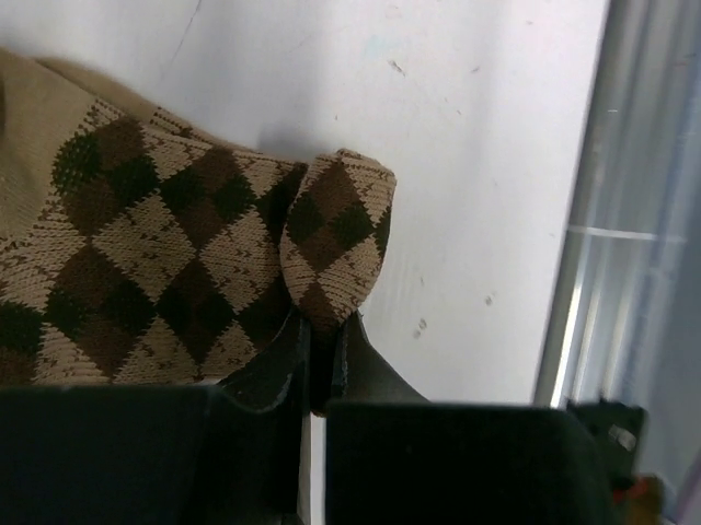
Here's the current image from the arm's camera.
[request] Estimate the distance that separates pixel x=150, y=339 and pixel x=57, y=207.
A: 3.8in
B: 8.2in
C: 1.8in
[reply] C
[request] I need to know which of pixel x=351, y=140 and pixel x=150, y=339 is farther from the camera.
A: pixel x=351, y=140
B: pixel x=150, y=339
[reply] A
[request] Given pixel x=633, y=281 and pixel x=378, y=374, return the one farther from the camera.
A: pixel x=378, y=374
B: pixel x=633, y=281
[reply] B
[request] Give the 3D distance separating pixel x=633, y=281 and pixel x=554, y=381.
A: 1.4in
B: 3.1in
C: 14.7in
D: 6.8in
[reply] B
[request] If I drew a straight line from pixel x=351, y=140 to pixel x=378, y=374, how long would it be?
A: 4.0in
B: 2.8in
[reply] A
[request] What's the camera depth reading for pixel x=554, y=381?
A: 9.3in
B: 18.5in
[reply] A
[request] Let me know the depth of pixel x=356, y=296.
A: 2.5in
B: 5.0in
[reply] B
